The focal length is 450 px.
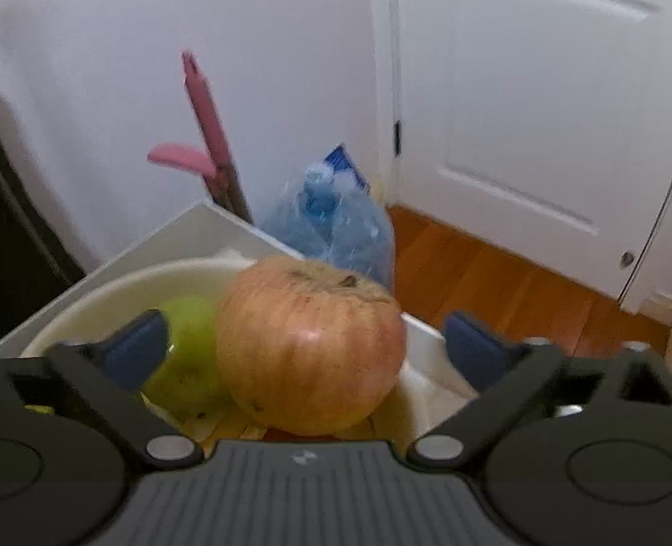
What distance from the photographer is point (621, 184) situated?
3.007 feet

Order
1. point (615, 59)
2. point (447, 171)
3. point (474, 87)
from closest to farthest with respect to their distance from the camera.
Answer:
point (615, 59) → point (474, 87) → point (447, 171)

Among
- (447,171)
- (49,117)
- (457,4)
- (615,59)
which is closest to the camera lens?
(49,117)

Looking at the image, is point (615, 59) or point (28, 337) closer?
point (28, 337)

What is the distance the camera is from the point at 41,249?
44.1 cm

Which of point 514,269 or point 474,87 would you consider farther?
point 514,269

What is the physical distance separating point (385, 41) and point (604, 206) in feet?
2.309

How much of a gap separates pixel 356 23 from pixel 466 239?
71.2cm

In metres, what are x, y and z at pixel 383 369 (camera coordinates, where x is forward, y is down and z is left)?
(0.154, 0.033, -0.016)

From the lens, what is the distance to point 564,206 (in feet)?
3.501

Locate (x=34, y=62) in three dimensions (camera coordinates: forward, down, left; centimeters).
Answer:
(49.0, -28.4, 42.6)

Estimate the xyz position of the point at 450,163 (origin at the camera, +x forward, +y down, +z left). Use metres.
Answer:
(1.225, -0.299, -0.323)

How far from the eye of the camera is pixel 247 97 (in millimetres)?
857

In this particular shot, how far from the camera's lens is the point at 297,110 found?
0.994 m

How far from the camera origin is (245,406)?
0.157m

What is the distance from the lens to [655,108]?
744mm

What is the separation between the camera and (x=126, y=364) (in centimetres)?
10.1

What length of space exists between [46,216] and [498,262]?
115.3cm

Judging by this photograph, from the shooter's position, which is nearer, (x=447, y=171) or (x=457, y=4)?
(x=457, y=4)

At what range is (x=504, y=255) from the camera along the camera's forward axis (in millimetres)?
1304

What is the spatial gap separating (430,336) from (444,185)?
3.840ft

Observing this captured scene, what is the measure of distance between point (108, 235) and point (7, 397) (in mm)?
769

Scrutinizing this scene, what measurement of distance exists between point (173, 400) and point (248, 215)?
12.88 inches
